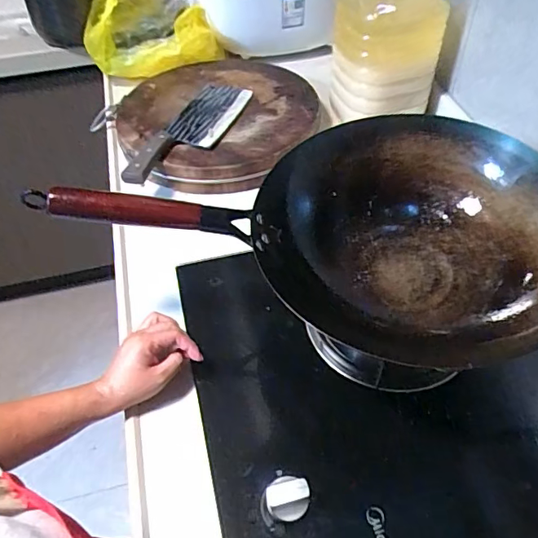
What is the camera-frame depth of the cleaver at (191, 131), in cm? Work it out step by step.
Opposite edges: (137, 184), (240, 88)
Actual span across the line of sight ≈ 22.7 cm
Span in pixels = √((240 - 137)² + (184 - 88)²) = 141 px
Focal length ≈ 490 px
Distance from the camera = focal length · actual span / span in pixels = 490 · 22.7 / 141 = 78.9 cm
